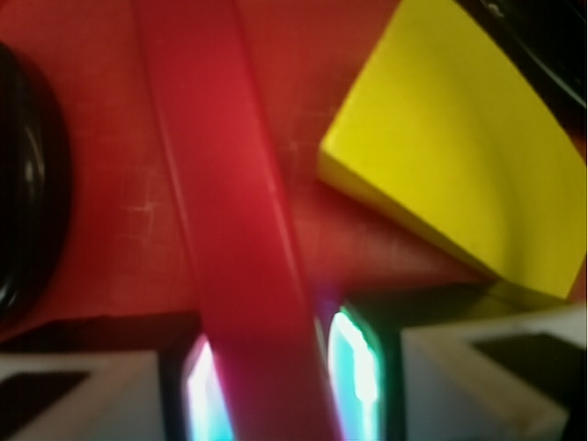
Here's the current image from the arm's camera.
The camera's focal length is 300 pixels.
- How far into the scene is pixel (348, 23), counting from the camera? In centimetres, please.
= 6.8
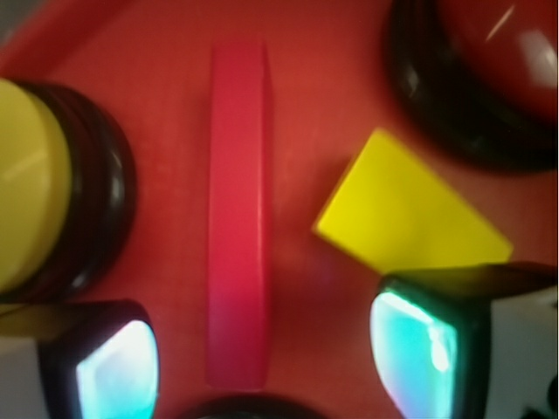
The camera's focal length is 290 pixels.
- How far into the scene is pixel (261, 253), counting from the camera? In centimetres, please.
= 7.4
